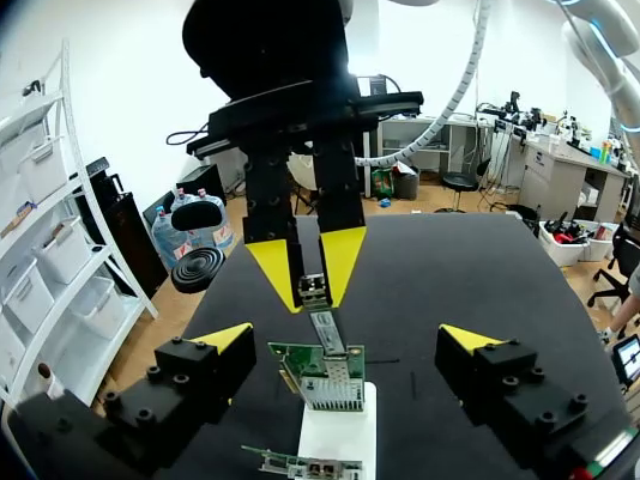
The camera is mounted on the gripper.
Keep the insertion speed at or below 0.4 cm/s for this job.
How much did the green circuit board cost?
Can't tell from the photo
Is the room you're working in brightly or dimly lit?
Brightly lit
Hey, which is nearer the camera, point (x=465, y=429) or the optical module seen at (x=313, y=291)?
the optical module seen at (x=313, y=291)
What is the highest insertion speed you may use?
You may use at most 0.4 cm/s.
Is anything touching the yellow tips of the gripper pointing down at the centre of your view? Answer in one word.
Yes
